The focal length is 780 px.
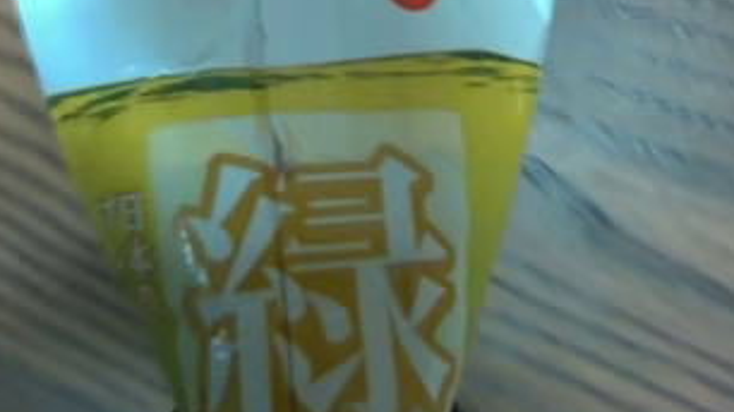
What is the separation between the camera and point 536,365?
131mm

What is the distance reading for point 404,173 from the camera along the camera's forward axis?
2.52 inches

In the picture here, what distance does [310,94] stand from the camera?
63 millimetres

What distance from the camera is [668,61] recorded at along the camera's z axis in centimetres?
12.8

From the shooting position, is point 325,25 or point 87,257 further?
point 87,257

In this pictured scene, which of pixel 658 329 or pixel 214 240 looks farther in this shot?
pixel 658 329

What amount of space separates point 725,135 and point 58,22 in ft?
0.35

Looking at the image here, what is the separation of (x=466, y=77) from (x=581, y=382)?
8.1cm

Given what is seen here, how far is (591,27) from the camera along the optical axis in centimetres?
12.8

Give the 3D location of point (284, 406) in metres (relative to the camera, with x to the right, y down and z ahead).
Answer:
(-0.007, 0.016, 0.063)

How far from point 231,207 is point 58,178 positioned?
0.249 feet

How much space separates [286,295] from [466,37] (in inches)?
1.02

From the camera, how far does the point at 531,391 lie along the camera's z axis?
131mm

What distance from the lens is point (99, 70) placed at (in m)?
0.06

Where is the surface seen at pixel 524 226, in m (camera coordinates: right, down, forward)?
(0.025, 0.003, 0.129)

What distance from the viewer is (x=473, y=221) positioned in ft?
0.22

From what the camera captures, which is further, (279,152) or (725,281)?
(725,281)

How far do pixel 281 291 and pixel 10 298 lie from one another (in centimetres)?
8.4

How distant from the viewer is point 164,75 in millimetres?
63

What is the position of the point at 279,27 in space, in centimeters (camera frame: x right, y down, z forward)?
(-0.7, -1.5, 6.3)

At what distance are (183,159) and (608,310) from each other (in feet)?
0.29
